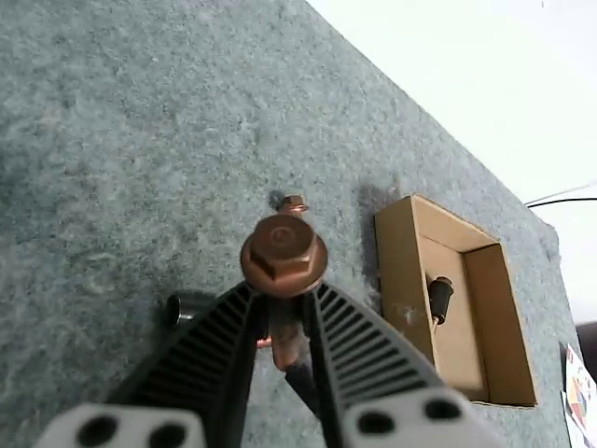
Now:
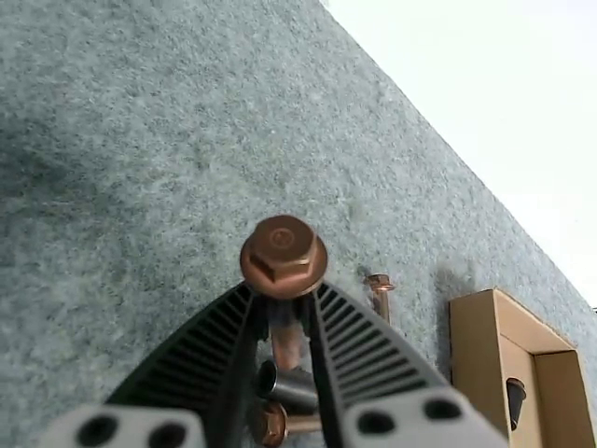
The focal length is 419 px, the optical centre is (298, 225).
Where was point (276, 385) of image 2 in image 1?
[181, 318]
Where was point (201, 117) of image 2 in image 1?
[61, 50]
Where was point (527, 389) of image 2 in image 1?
[456, 285]
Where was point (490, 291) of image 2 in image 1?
[408, 198]
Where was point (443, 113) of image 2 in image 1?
[355, 23]
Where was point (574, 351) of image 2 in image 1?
[498, 244]
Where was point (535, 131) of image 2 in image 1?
[448, 31]
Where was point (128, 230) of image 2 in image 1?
out of view
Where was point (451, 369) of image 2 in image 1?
[379, 278]
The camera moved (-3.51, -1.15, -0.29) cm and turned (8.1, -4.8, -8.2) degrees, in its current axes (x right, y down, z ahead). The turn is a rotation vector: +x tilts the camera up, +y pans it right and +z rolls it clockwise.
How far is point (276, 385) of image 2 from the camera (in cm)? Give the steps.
In image 1: (181, 318)
Lens distortion: small
Without the rotation = (181, 318) rotated by (-8.1, 4.8, 8.2) degrees = (198, 364)
Shift in x = 198 - 276 = -78 px
Pixels from centre = 198 - 298 = -100 px
Depth = (focal length * move right - pixels from centre * move ahead) / shift = (419 * (-3.51) - (-100) * (-0.29)) / (-78) = (-1470.69 - 29) / (-78) = -1499.69 / (-78) = 19.2 cm
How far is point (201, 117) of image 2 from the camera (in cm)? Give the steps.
In image 1: (61, 50)
Lens distortion: small
Without the rotation = (61, 50) rotated by (-8.1, 4.8, 8.2) degrees = (136, 95)
Shift in x = 136 - 201 = -65 px
Pixels from centre = 136 - 298 = -162 px
Depth = (focal length * move right - pixels from centre * move ahead) / shift = (419 * (-3.51) - (-162) * (-0.29)) / (-65) = (-1470.69 - 46.98) / (-65) = -1517.67 / (-65) = 23.3 cm
